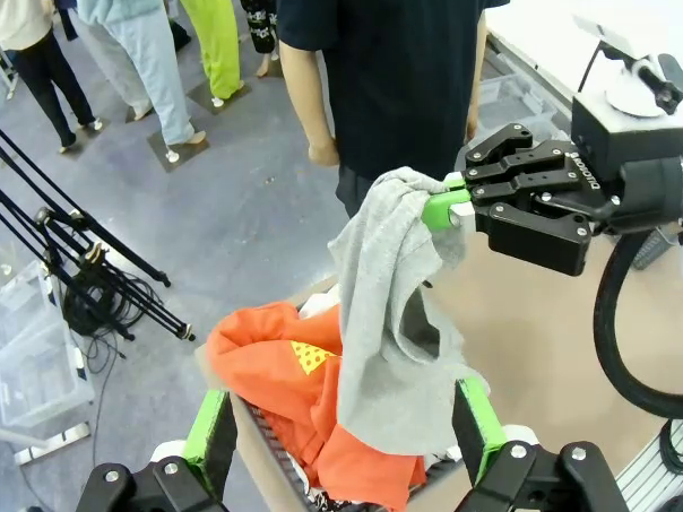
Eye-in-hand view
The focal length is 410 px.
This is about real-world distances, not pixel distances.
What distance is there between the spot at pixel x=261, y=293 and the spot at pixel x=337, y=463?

50.6 inches

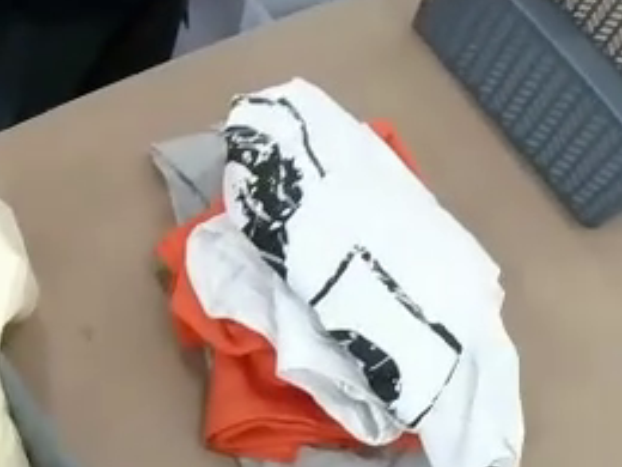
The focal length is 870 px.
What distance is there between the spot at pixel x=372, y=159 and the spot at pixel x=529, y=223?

8.9 inches

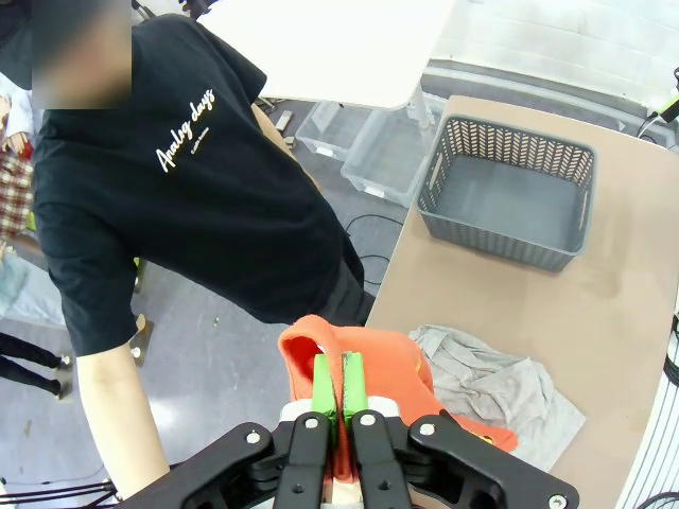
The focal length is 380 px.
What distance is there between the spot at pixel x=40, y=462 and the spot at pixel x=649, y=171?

148.6 inches

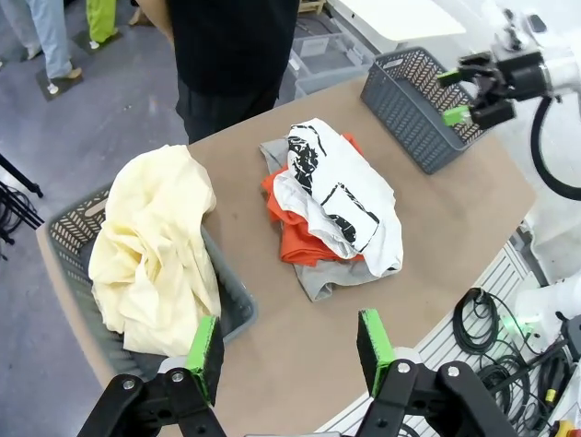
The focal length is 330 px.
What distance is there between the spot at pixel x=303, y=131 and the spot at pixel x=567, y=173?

70.8 inches

